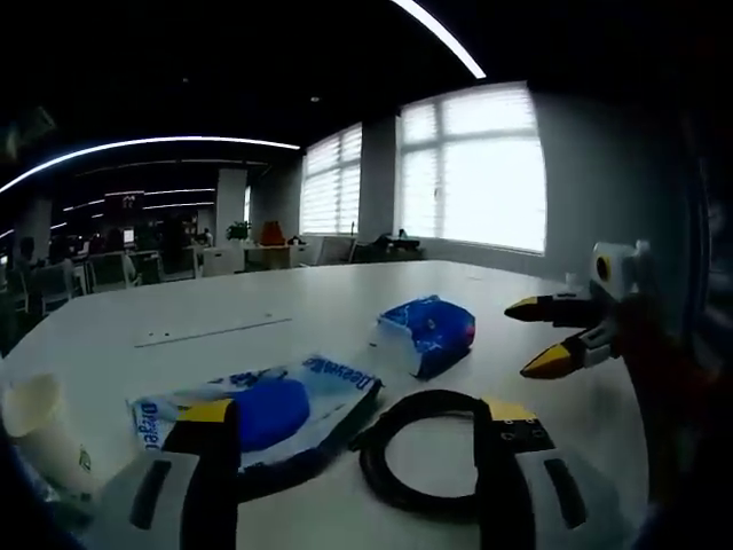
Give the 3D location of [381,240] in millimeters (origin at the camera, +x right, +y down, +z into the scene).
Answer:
(218, -558, 2614)

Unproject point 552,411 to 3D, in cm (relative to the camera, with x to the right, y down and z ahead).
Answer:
(20.0, 12.7, 17.1)

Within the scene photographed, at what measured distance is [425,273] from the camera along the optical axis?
109.8 cm

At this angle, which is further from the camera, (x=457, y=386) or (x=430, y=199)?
(x=430, y=199)

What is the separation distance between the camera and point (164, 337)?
11.97 inches

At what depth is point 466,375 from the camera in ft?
0.869

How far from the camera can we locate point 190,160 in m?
3.669

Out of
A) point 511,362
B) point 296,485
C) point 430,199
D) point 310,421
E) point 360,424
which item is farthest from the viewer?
point 430,199

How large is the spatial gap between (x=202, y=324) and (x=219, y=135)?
4392 millimetres

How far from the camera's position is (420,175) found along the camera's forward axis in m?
2.503

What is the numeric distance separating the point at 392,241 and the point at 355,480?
7.811 feet

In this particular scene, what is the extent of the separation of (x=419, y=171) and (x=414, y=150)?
29.7cm

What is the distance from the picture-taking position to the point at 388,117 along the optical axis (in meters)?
2.605

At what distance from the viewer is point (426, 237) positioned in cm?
252.7

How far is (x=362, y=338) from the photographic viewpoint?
374mm

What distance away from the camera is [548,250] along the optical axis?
152.1 centimetres

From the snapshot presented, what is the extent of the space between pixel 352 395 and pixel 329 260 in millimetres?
2509

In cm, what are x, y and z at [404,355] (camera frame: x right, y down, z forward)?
(5.2, 7.8, 28.3)

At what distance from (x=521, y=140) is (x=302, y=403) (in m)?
2.437

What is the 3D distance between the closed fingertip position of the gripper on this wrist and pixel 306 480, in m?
0.086

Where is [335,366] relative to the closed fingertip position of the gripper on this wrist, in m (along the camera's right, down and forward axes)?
(-0.025, 0.025, 0.112)

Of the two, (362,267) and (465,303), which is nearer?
(465,303)

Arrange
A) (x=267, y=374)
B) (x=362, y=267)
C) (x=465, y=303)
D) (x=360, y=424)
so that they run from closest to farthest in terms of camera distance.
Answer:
(x=360, y=424) → (x=267, y=374) → (x=465, y=303) → (x=362, y=267)

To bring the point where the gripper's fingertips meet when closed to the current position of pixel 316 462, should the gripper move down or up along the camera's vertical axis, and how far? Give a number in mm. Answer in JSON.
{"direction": "down", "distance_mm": 71}

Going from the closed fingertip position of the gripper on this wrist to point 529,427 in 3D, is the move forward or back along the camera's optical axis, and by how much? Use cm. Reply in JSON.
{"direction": "back", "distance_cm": 6.0}

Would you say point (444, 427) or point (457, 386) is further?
point (457, 386)

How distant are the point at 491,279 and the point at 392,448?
109.8 cm
